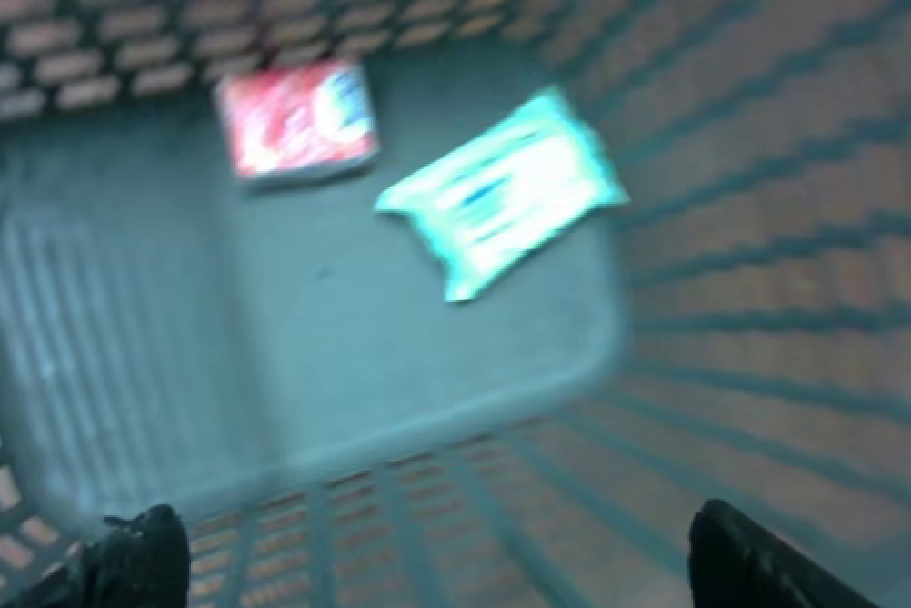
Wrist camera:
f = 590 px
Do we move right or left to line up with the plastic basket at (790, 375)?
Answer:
Going by the photo, right.
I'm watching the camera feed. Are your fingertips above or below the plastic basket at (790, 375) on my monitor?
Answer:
In the photo, the fingertips are below the plastic basket at (790, 375).
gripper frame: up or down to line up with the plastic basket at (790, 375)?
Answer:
It's down.
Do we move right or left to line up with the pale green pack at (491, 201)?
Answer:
Going by the photo, right.
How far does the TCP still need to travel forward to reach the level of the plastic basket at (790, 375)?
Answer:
Still 150 mm.
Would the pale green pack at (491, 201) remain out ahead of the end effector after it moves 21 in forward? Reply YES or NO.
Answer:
NO
